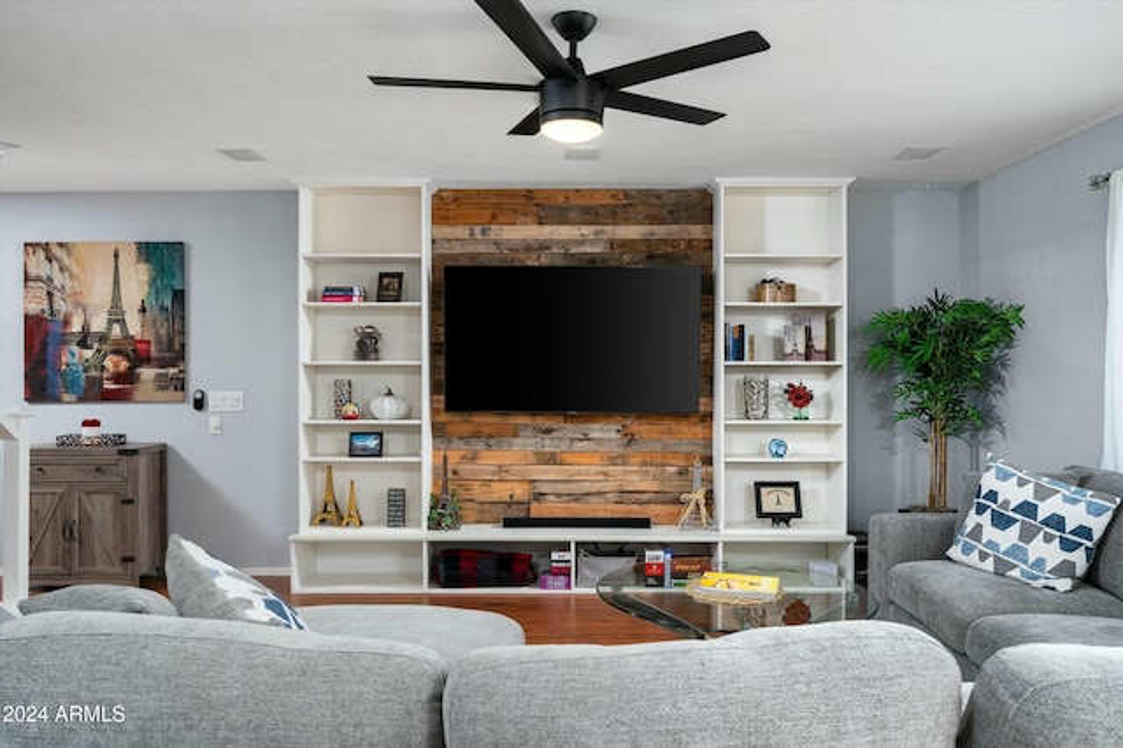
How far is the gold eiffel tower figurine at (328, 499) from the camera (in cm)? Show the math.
Edges: (331, 465), (315, 526)
Actual size ≈ 38.9 cm
Size in the image = √((331 - 315)² + (526 - 465)²) = 63 px
Focal length ≈ 870 px
Depth = focal length × actual size / size in the image = 870 × 38.9 / 63 = 537.2 cm
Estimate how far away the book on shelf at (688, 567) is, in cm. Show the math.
Edges: (670, 567), (711, 567)
Actual size ≈ 16.5 cm
Size in the image = 711 - 670 = 41 px
Depth = focal length × actual size / size in the image = 870 × 16.5 / 41 = 350.1 cm
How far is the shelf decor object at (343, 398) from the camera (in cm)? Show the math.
Edges: (341, 378), (341, 419)
Actual size ≈ 25.3 cm
Size in the image = 419 - 378 = 41 px
Depth = focal length × actual size / size in the image = 870 × 25.3 / 41 = 536.9 cm
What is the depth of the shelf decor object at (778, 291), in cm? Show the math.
Edges: (755, 290), (796, 290)
Actual size ≈ 24.7 cm
Size in the image = 796 - 755 = 41 px
Depth = focal length × actual size / size in the image = 870 × 24.7 / 41 = 524.1 cm
